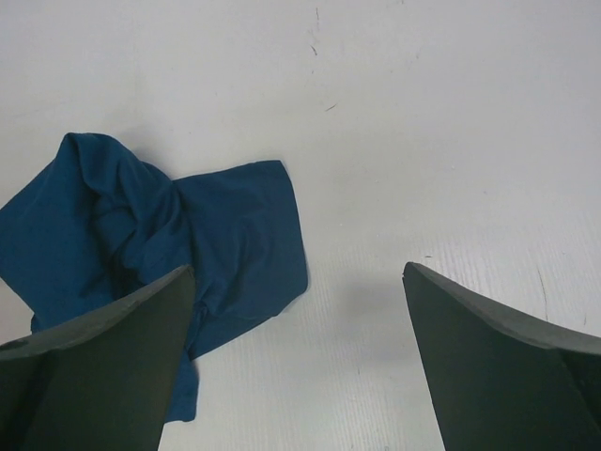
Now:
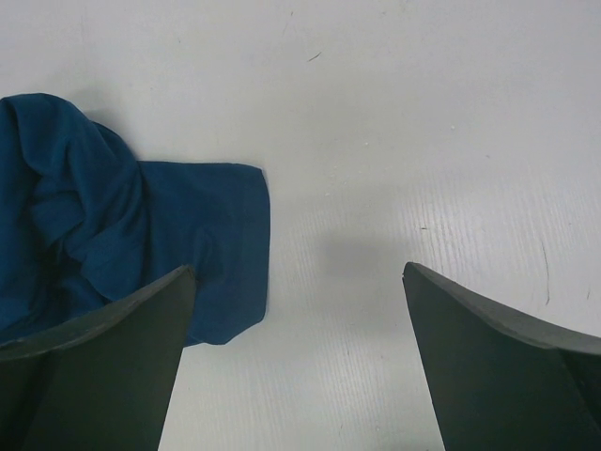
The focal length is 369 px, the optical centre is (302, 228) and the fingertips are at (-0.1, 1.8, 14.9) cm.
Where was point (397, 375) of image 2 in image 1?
[405, 396]
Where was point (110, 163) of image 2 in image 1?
[151, 182]
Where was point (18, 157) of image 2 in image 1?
[81, 181]
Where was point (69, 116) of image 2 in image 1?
[118, 147]
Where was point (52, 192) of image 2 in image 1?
[108, 208]
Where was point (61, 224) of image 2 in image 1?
[119, 234]
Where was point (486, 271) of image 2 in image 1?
[487, 295]
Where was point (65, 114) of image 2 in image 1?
[113, 143]
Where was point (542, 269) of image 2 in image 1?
[539, 294]
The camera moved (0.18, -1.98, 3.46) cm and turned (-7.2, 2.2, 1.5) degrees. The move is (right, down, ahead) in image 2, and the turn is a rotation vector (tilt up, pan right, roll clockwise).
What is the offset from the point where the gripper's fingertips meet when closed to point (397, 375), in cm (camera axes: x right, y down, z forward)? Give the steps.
In image 1: (405, 396)
Lens distortion: small
Without the rotation = (405, 396) rotated by (7.2, -2.2, -1.5) degrees = (389, 339)
Parallax in y = 339 - 375 = -36 px
Pixels from centre = 339 - 228 = 111 px
Depth = (focal length * move down - pixels from centre * move ahead) / parallax = (369 * (-1.98) - 111 * 3.46) / (-36) = (-730.62 - 384.06) / (-36) = -1114.68 / (-36) = 31.0 cm
Right of the camera = (x - centre x) * depth / focal length = (397 - 302) * 31.0 / 369 = 8.0 cm
Down from the camera = (y - centre y) * depth / focal length = (375 - 228) * 31.0 / 369 = 12.3 cm
Offset = (right, down, depth) - fingertips = (8.0, 12.3, 31.0) - (-0.1, 1.8, 14.9) = (8.1, 10.5, 16.1) cm
Would closing now pinch that exact spot? no
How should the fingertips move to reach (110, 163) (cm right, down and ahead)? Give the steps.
In image 1: (151, 182)
Lens distortion: too large to triangulate
Depth: about 31.3 cm
Right of the camera: about -16.5 cm
Down from the camera: about -5.6 cm
Offset = (right, down, depth) - fingertips = (-16.5, -5.6, 31.3) - (-0.1, 1.8, 14.9) = (-16.4, -7.4, 16.4) cm
Would closing now pinch that exact spot? no
